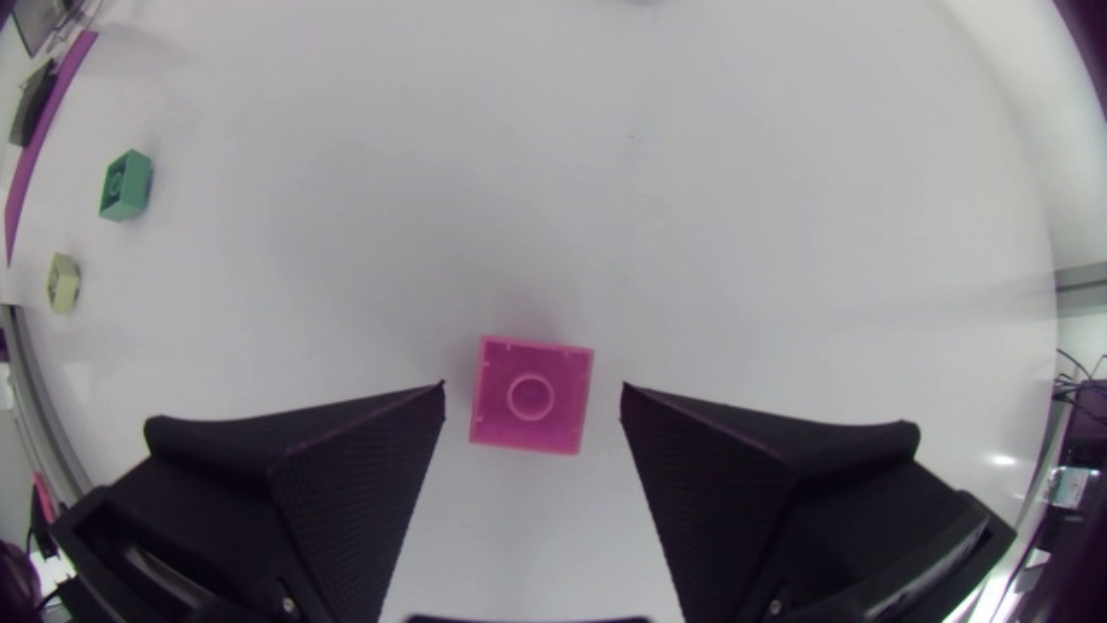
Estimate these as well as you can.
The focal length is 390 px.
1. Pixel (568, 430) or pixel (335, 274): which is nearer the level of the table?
The one that's lower is pixel (335, 274).
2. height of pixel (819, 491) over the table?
Pixel (819, 491) is 0.091 m above the table.
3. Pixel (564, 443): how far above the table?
Pixel (564, 443) is 0.021 m above the table.
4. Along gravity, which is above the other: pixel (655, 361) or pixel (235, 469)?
The one that's higher is pixel (235, 469).
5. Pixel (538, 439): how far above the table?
Relative to the table, the height of pixel (538, 439) is 0.020 m.
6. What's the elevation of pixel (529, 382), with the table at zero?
Pixel (529, 382) is 0.020 m above the table.
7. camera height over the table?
The camera is 0.131 m above the table.
